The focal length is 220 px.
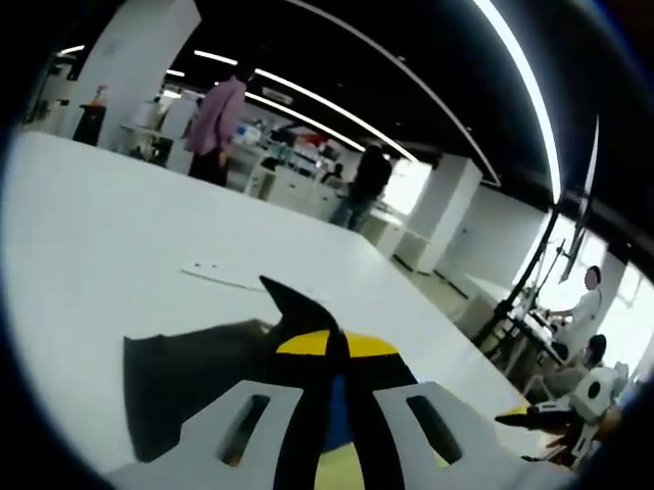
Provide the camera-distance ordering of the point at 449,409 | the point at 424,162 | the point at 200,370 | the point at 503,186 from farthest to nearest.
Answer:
the point at 424,162 → the point at 503,186 → the point at 200,370 → the point at 449,409

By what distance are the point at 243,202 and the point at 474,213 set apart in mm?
5056

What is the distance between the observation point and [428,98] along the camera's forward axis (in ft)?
8.816

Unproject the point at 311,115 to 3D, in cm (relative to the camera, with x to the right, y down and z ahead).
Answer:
(-71.8, -351.9, 541.2)

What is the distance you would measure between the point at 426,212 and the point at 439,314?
415.9 centimetres

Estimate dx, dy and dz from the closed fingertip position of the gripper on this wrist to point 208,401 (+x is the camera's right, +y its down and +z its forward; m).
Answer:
(-0.121, 0.106, 0.014)

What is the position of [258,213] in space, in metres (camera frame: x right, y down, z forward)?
(-0.270, -0.090, 0.710)

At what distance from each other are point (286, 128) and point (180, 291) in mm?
6118

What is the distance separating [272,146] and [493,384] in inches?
242.33

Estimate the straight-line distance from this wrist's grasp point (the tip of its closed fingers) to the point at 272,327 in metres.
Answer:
0.207

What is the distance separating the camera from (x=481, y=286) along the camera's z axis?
5.734ft

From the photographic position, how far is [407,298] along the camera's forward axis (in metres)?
0.631

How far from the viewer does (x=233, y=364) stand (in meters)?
0.198

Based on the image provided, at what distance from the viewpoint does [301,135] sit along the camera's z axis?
5.438 meters

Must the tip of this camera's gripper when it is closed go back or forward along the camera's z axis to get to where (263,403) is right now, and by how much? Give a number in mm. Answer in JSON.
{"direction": "back", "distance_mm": 71}

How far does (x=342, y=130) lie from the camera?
18.589ft

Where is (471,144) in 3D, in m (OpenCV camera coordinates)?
(2.496, -1.766, 3.159)

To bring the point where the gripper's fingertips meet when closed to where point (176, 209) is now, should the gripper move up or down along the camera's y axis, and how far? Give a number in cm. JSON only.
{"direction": "up", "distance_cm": 12.8}

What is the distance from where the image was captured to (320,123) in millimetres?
5508

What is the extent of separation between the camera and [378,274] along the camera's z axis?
28.43 inches

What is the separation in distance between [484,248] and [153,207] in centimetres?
508.8

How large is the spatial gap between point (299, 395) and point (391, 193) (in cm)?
587.5

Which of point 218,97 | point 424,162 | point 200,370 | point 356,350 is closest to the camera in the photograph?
point 356,350

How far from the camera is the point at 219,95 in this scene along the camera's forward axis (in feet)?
3.651

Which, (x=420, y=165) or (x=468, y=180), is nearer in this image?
(x=468, y=180)

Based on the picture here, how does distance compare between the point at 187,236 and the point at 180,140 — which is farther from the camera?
the point at 180,140

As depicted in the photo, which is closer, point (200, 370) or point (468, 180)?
point (200, 370)
